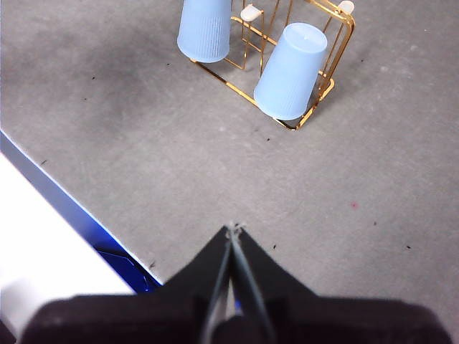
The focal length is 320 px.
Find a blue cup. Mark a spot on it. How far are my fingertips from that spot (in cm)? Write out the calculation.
Where the fingertips would meet: at (237, 248), depth ≈ 12.3 cm
Blue cup: at (282, 91), depth ≈ 41.7 cm
Forward = object depth - fingertip depth = 41.7 - 12.3 = 29.4 cm
Right of the fingertips ≈ 6.0 cm
Down from the fingertips ≈ -13.2 cm
Distance = √(forward² + right² + down²) = √(29.4² + 6.0² + (-13.2)²) = 32.8 cm
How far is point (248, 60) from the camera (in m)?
0.557
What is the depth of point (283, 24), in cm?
59.4
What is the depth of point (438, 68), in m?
0.574
